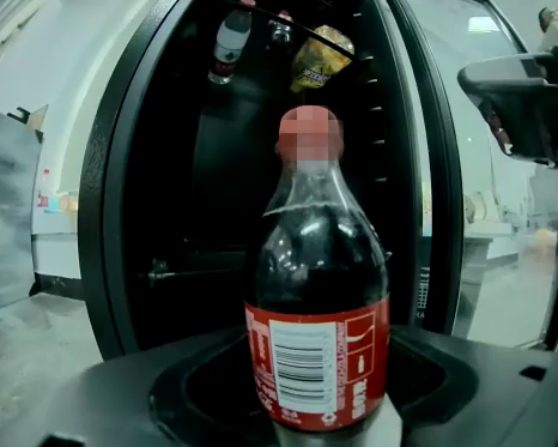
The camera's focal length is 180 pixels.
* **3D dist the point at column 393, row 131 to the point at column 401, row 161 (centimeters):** 5.9
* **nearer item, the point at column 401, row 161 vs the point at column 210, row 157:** point at column 401, row 161
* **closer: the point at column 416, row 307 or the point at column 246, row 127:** point at column 416, row 307
